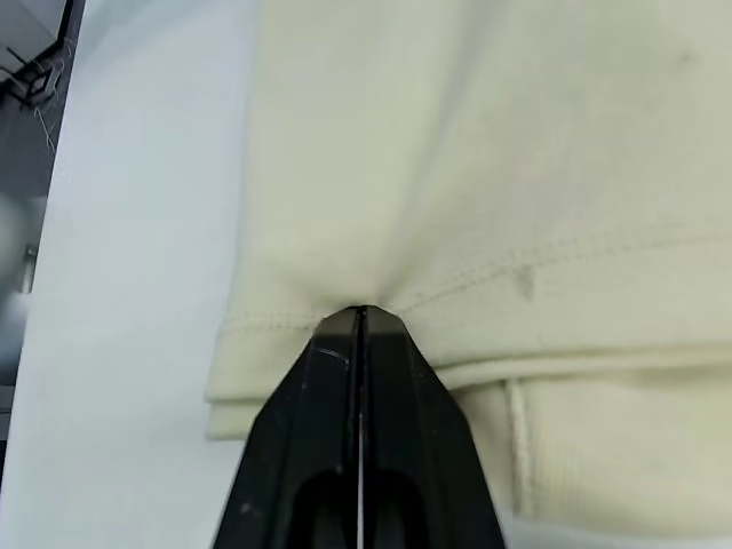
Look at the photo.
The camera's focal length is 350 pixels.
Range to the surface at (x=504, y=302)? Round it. 8cm
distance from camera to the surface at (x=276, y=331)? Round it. 9cm
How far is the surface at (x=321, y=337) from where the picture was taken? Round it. 7cm
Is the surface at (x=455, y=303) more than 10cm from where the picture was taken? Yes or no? no
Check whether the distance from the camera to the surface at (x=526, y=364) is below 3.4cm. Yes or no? no
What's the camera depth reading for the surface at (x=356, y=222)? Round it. 10cm
